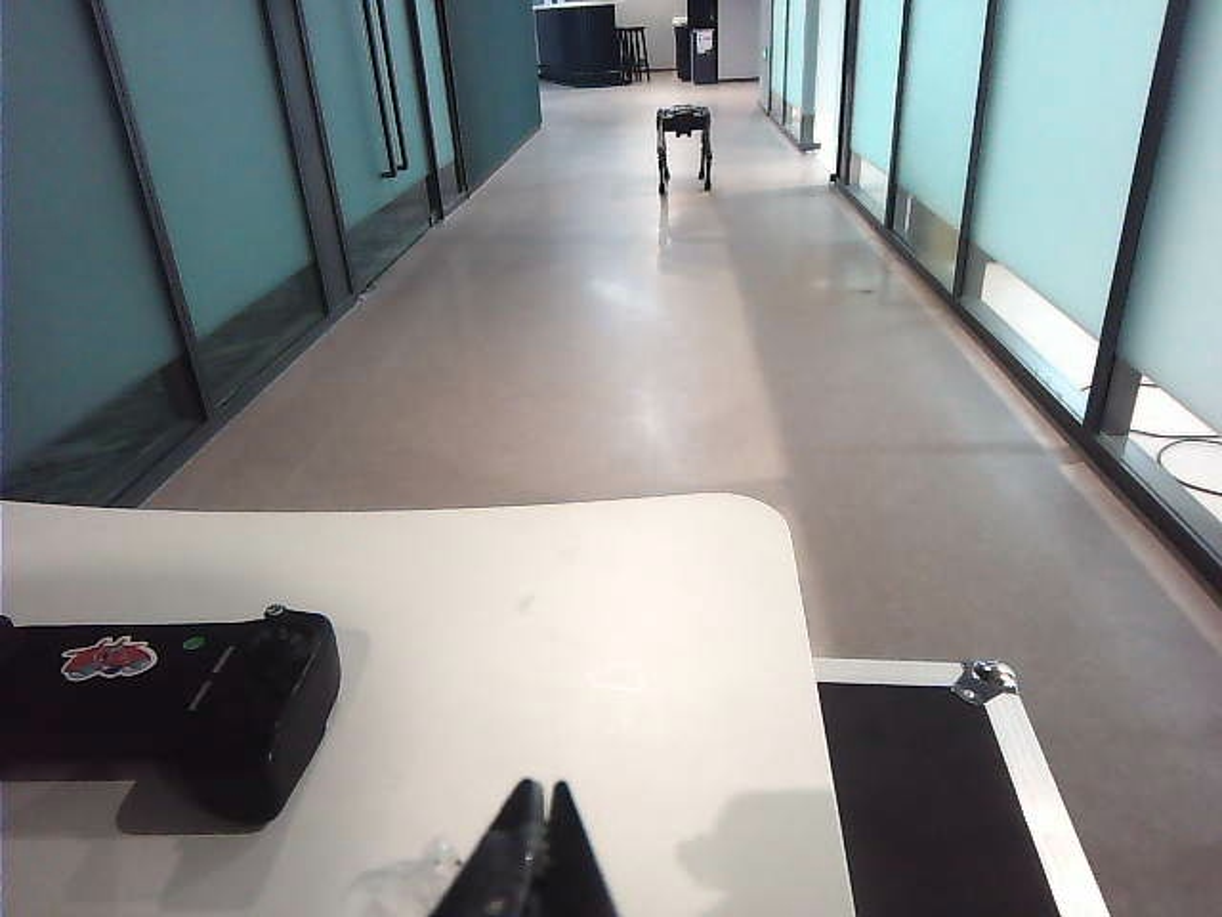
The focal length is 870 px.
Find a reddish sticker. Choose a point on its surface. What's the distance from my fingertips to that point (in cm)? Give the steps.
Where the fingertips would meet: at (540, 794), depth ≈ 9.6 cm
Reddish sticker: at (117, 658), depth ≈ 43.4 cm
Forward = object depth − fingertip depth = 43.4 − 9.6 = 33.8 cm
Right of the fingertips ≈ -24.2 cm
Down from the fingertips ≈ 6.3 cm
Total distance = √(forward² + right² + down²) = √(33.8² + (-24.2)² + 6.3²) = 42.0 cm
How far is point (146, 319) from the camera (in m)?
2.159
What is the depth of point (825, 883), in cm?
33.7
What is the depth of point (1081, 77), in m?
2.133
